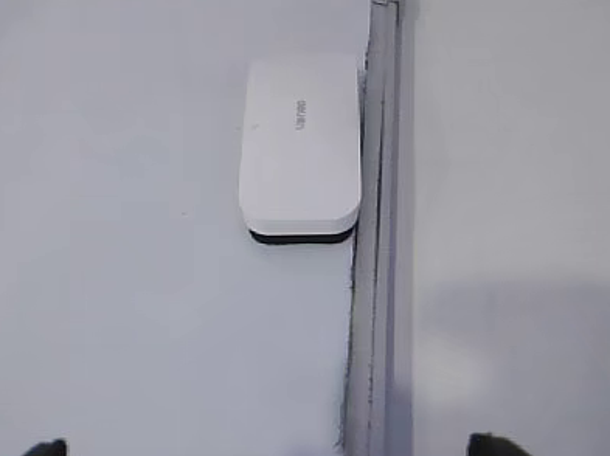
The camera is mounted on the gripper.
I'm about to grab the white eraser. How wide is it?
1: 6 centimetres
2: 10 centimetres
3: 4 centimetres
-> 1
